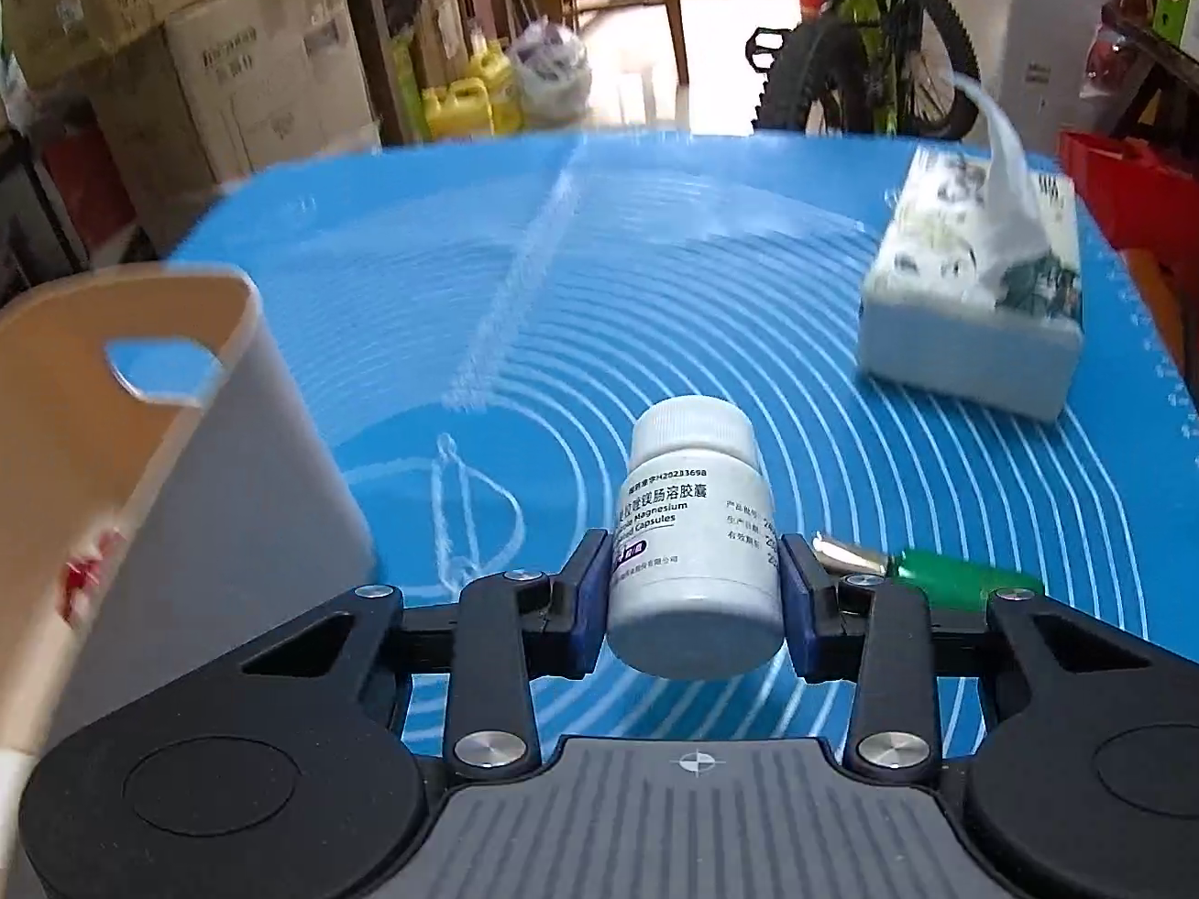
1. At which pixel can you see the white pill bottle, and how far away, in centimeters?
692,539, 12cm
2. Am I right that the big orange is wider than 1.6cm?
I can't tell, because I don't see any big orange.
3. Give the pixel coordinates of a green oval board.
The camera can't see the green oval board from here.
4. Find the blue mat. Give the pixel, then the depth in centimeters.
610,264, 36cm
